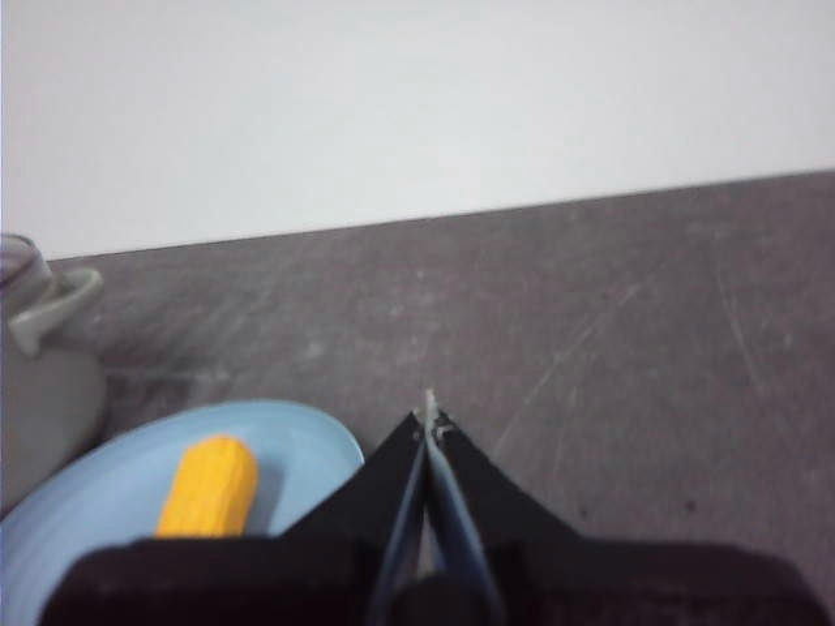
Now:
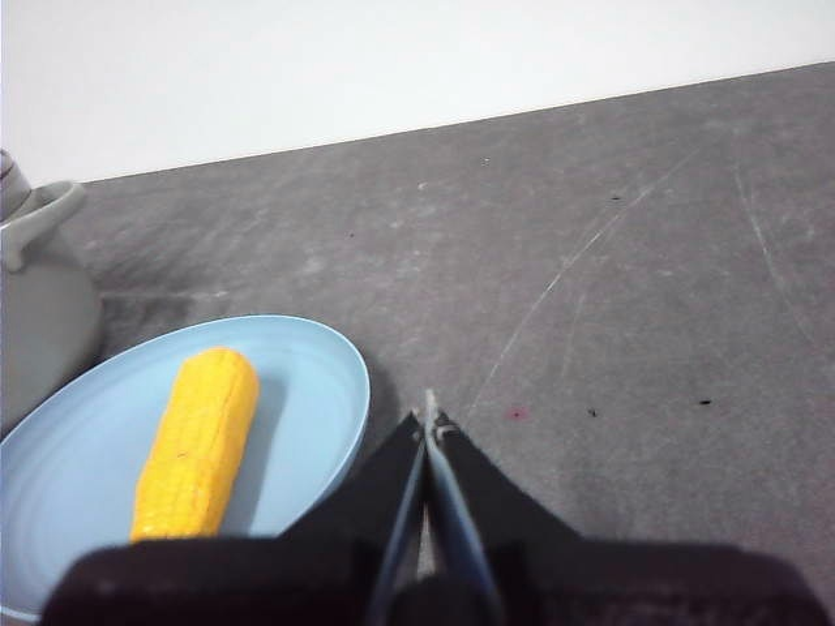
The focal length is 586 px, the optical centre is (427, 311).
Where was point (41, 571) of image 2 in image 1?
out of view
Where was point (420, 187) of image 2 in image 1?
[419, 275]
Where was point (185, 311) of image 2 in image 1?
[187, 391]
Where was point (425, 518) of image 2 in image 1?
on the gripper
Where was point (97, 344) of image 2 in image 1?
[100, 424]
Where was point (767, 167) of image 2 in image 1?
[747, 272]
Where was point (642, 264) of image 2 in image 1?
[630, 362]
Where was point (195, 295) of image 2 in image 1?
[197, 376]
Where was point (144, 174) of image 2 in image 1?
[152, 250]
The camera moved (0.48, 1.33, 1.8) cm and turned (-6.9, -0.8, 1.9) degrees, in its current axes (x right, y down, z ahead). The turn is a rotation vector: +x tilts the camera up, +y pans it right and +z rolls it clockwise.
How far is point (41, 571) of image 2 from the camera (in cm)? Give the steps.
Match in image 1: out of view, so can't triangulate
Estimated depth ≈ 25.9 cm
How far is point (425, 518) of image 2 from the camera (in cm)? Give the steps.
Match in image 1: it moves with the camera, so can't triangulate
Estimated depth ≈ 12.3 cm
